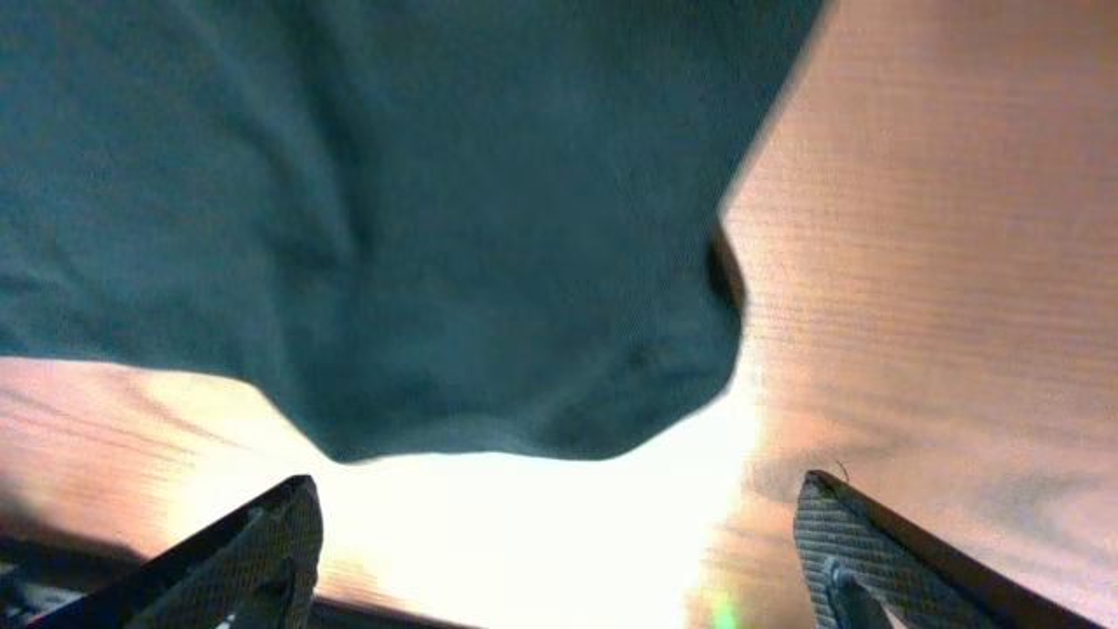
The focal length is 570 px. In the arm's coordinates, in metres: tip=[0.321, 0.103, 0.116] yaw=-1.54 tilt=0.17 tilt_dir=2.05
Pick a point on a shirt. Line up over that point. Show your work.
Shirt: at (386, 208)
Spot straight below the gripper: (608, 240)
Offset right in the image: about -0.086 m
Offset up in the image: about 0.008 m
Image right, in the arm's axes = (cos(yaw), sin(yaw)) = (cos(-1.54), sin(-1.54)) = (0.031, -1.000)
Image up, in the arm's axes = (-sin(yaw), cos(yaw)) = (1.000, 0.031)
Move = offset right * image right + offset up * image up = -0.086 * (0.031, -1.000) + 0.008 * (1.000, 0.031) = (0.005, 0.086) m
Goal = tip + move = (0.321, 0.103) + (0.005, 0.086) = (0.326, 0.189) m
Length of the move = sqrt(0.005^2 + 0.086^2) = 0.086 m
Lined up before the move (within 0.02 m)? 0.086 >= 0.02, so no
